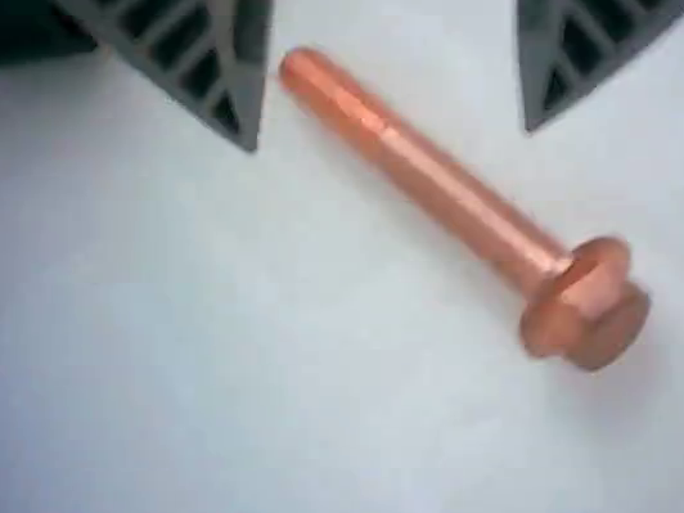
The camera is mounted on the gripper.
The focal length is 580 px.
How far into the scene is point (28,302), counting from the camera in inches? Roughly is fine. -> Around 7 inches.
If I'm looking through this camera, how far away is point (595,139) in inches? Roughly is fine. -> Around 8 inches.
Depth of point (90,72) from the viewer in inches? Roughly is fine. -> Around 6 inches.
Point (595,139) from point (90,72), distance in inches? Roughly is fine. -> Around 7 inches.
